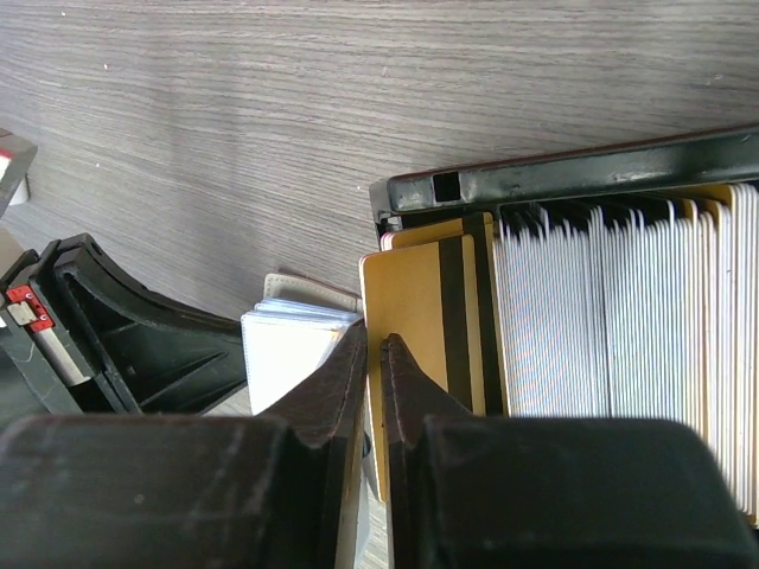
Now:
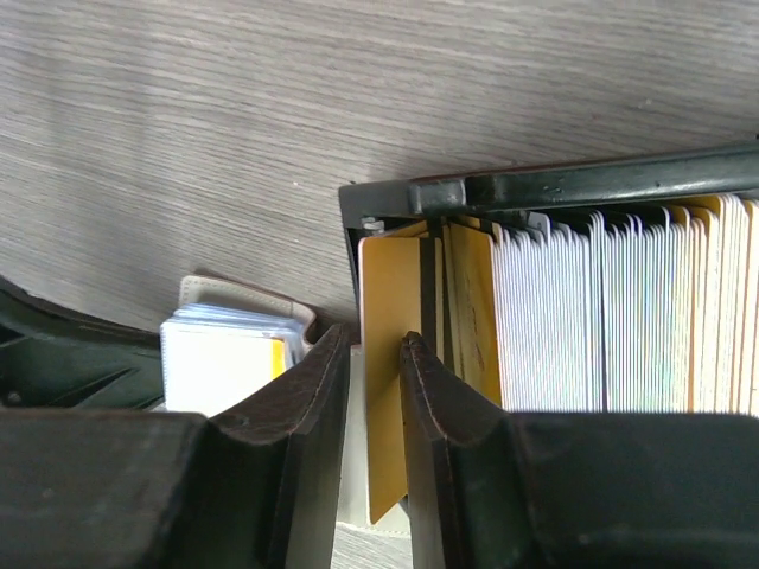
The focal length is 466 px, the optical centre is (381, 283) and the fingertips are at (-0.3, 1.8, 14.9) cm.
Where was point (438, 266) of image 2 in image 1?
[467, 262]
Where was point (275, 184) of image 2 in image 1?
[341, 188]
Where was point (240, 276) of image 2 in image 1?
[315, 274]
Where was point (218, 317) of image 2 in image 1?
[290, 310]
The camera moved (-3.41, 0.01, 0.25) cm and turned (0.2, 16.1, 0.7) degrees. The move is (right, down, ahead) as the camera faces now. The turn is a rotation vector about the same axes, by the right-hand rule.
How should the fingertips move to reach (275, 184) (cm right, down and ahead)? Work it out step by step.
In image 1: (341, 188)
Lens distortion: small
Without the rotation = (341, 188) rotated by (-0.2, -16.1, -0.7) degrees = (201, 185)
Parallax in x = 201 - 275 = -74 px
Pixels from centre = 201 - 381 = -180 px
Depth = (focal length × move right - pixels from centre × move ahead) / parallax = (466 × (-3.41) - (-180) × 0.25) / (-74) = (-1589.06 - (-45)) / (-74) = -1544.06 / (-74) = 20.9 cm
Right of the camera = (x - centre x) × depth / focal length = (275 - 381) × 20.9 / 466 = -4.8 cm
Down from the camera = (y - centre y) × depth / focal length = (184 - 283) × 20.9 / 466 = -4.4 cm
Offset = (right, down, depth) - fingertips = (-4.8, -4.4, 20.9) - (-0.3, 1.8, 14.9) = (-4.5, -6.2, 6.0) cm
Is that point where the fingertips would close? no
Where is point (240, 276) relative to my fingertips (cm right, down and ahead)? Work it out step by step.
In image 1: (315, 274)
Lens distortion: small
Without the rotation = (315, 274) rotated by (-0.2, -16.1, -0.7) degrees = (172, 277)
Parallax in x = 172 - 240 = -68 px
Pixels from centre = 172 - 381 = -209 px
Depth = (focal length × move right - pixels from centre × move ahead) / parallax = (466 × (-3.41) - (-209) × 0.25) / (-68) = (-1589.06 - (-52.25)) / (-68) = -1536.81 / (-68) = 22.6 cm
Right of the camera = (x - centre x) × depth / focal length = (240 - 381) × 22.6 / 466 = -6.8 cm
Down from the camera = (y - centre y) × depth / focal length = (276 - 283) × 22.6 / 466 = -0.3 cm
Offset = (right, down, depth) - fingertips = (-6.8, -0.3, 22.6) - (-0.3, 1.8, 14.9) = (-6.5, -2.1, 7.7) cm
Is that point where the fingertips would close? no
